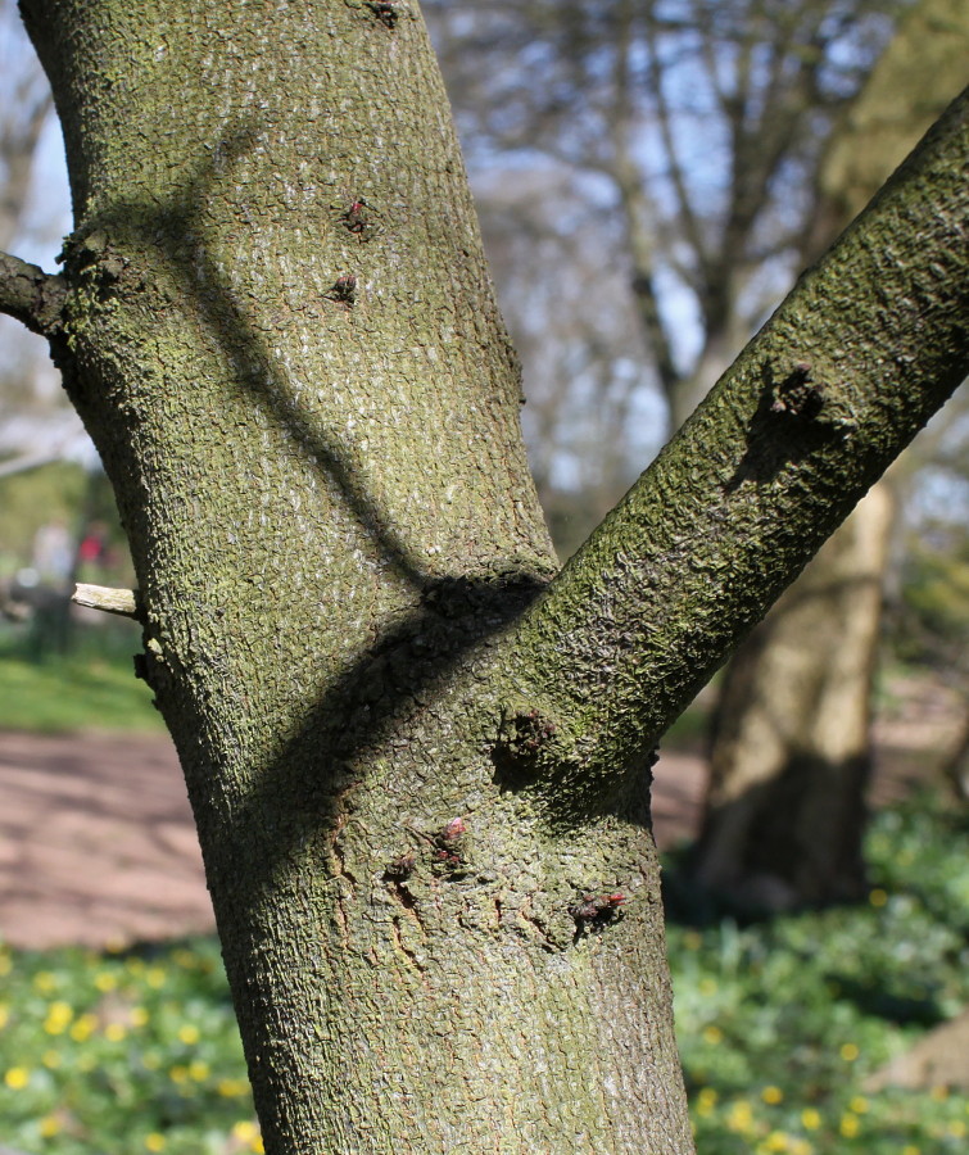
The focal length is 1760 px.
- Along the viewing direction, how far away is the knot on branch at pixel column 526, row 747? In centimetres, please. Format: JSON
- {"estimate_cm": 75.7}
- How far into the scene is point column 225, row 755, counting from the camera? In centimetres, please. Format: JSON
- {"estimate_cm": 77.4}
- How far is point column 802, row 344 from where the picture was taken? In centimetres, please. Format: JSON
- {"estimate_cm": 73.3}
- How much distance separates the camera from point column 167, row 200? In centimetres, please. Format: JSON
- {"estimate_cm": 79.1}
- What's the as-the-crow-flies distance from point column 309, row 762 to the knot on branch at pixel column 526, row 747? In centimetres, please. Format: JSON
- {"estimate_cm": 9.4}
